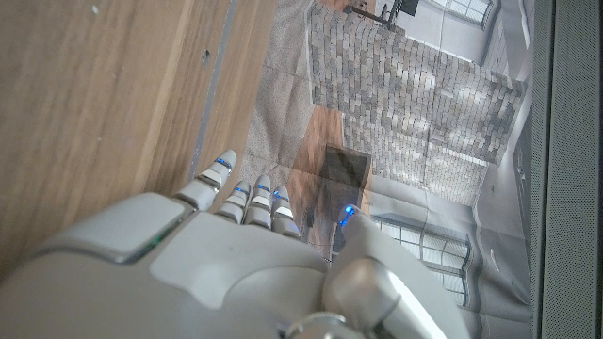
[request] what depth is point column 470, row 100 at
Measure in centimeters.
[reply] 62.3 cm.
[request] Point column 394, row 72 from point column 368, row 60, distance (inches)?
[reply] 3.1 in.
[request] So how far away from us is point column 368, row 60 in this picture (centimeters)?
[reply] 59.3 cm.
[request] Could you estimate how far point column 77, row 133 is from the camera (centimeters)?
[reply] 9.0 cm.
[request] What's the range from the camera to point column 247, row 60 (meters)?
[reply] 0.346 m.
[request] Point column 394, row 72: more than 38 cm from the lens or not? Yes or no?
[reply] Yes.
